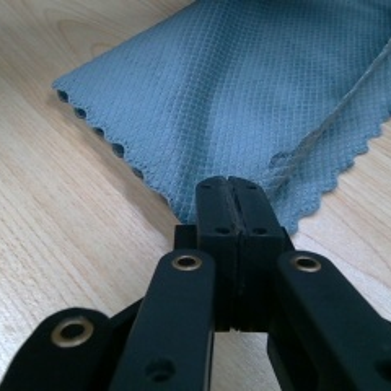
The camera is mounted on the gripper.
> Measure the straight-line distance from the surface at <75, 287> to the cloth seen at <243, 90>. No need to be exact.
11 centimeters
> Distance of the cloth seen at <243, 90> from the lens? No need to be exact.
16 centimeters
> Along the viewing direction, how far away is the surface at <131, 207>? No need to be exact.
13 centimeters
> How far would I have to move to get from the surface at <227, 128> to the surface at <220, 248> in a straight line? No need to be exact.
8 centimeters
> How far away does the surface at <101, 163> sit from the point where this was shot? No need to be exact.
14 centimeters
> Is the surface at <16, 116> or the surface at <75, 287> the nearer one?
The surface at <75, 287>
> When you look at this picture and think about how far things are from the camera, which would you say is nearer, the surface at <220, 248> or the surface at <227, 128>?
The surface at <220, 248>
> What is the depth value of the surface at <167, 268>? No need to be exact.
7 centimeters
